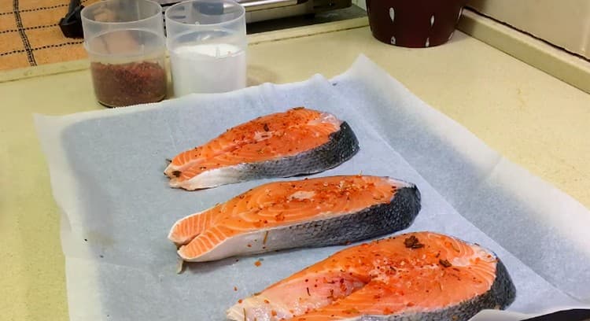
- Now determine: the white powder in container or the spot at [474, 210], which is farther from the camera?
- the white powder in container
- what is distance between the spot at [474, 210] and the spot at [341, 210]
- about 96mm
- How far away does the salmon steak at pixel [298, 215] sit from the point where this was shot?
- about 622mm
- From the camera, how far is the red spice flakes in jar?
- about 764mm
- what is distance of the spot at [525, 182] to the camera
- about 639mm
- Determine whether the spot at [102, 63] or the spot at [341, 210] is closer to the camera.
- the spot at [341, 210]
